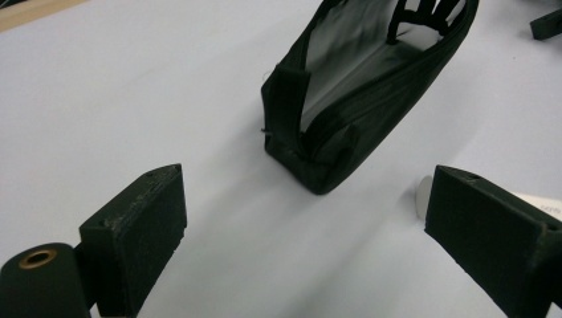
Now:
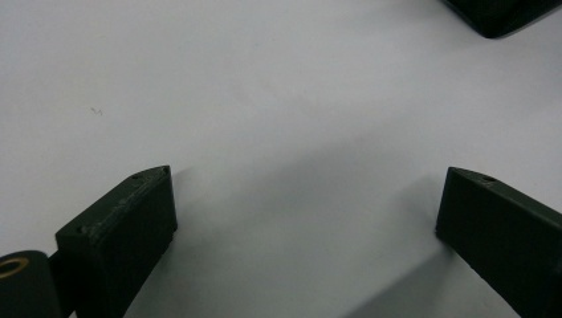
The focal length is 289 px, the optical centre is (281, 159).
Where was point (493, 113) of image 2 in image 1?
[329, 264]
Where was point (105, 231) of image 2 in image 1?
on the gripper
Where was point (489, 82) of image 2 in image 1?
[324, 236]
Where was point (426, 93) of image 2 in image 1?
[280, 258]
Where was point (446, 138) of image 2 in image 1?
[297, 298]
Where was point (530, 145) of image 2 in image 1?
[355, 287]
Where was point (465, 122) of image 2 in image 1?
[310, 279]
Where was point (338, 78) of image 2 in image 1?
[213, 262]
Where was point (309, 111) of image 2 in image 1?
[192, 302]
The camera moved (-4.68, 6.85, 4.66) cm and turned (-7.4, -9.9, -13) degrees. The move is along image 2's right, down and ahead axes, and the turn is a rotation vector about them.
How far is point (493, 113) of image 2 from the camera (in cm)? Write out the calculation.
Same point in image 1: (329, 264)
Lens distortion: small
Corrected for the turn = (329, 264) rotated by (7.4, 9.9, 13) degrees = (358, 240)
Shift in x = 358 - 493 = -135 px
Pixels from centre = 358 - 281 = 77 px
Depth = (focal length · move right - pixels from centre · move ahead) / shift = (289 · (-4.68) - 77 · 4.66) / (-135) = (-1352.52 - 358.82) / (-135) = -1711.34 / (-135) = 12.7 cm
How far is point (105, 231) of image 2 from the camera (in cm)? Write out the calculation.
Same point in image 1: it moves with the camera, so can't triangulate
Depth ≈ 5.8 cm
